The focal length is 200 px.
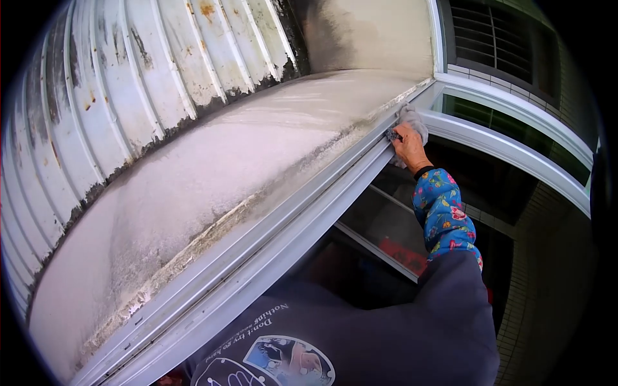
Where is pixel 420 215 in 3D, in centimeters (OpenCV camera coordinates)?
(23.8, 3.3, 34.9)

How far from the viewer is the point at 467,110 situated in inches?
43.27

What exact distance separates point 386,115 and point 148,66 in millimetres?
1240

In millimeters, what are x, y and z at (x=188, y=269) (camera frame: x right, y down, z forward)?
(-148, 93, 217)

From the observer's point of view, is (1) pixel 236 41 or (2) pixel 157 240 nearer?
(2) pixel 157 240

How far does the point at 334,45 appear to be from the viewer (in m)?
1.082

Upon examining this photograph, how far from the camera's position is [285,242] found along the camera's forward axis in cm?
30.5

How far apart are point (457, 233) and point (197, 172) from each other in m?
0.503

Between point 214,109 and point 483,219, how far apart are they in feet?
7.957

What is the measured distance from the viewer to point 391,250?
1.857 meters

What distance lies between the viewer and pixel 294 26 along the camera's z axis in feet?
3.776

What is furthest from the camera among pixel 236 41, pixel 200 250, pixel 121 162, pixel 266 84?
pixel 266 84

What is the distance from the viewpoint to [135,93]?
71.0cm

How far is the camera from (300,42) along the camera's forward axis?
4.075 ft

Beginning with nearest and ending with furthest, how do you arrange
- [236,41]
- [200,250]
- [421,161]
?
[200,250]
[421,161]
[236,41]

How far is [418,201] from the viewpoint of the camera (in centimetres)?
35.3

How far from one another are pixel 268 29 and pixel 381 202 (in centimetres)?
188.4

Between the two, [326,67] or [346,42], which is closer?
[346,42]

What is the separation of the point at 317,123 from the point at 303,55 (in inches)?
52.31

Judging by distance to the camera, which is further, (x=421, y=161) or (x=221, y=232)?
(x=421, y=161)

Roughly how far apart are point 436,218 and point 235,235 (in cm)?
34.2

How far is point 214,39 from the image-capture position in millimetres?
878

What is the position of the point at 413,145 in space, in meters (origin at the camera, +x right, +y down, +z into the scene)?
(0.248, -0.119, 0.382)
